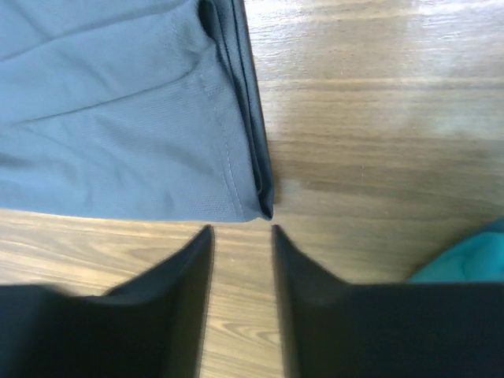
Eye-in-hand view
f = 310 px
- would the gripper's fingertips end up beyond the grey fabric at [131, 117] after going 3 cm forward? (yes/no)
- no
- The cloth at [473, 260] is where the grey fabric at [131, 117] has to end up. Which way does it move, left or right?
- right
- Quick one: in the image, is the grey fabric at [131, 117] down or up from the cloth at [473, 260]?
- up
